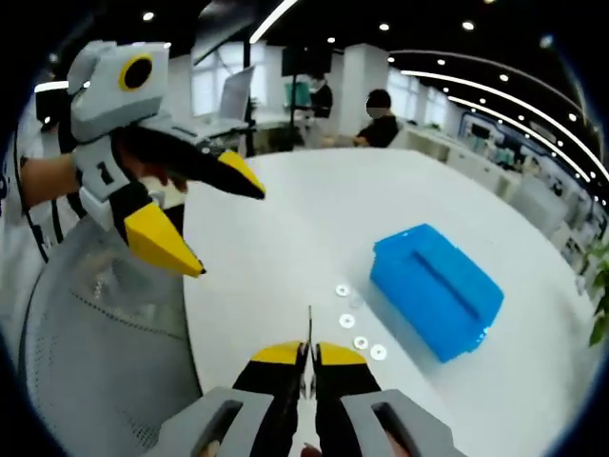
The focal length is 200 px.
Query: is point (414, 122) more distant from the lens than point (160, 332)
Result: Yes
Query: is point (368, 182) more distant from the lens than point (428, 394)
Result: Yes
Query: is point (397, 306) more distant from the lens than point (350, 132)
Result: No
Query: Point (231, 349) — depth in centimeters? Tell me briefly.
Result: It's roughly 18.0 centimetres from the lens.
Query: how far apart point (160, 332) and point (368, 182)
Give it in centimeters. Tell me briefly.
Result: Straight line: 56.1 centimetres.
